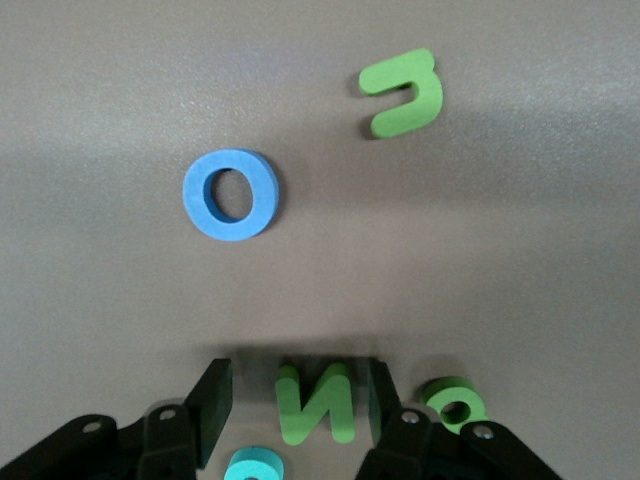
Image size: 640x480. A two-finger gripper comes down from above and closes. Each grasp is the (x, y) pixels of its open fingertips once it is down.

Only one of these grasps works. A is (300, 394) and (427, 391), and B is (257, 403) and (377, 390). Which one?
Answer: B

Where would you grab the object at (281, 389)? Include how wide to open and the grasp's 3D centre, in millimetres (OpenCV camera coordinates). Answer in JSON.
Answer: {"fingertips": [[254, 399], [379, 396]], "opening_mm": 50, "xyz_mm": [-3, 62, 155]}

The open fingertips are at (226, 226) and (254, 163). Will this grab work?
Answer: No

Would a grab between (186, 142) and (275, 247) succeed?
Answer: Yes

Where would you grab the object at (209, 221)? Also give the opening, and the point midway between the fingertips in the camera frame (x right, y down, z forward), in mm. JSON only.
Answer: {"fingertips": [[201, 121], [266, 261]], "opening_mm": 53, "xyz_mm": [-31, -18, 138]}

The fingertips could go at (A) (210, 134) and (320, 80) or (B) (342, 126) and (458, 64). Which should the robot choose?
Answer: B

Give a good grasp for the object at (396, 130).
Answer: [[333, 121], [468, 70]]

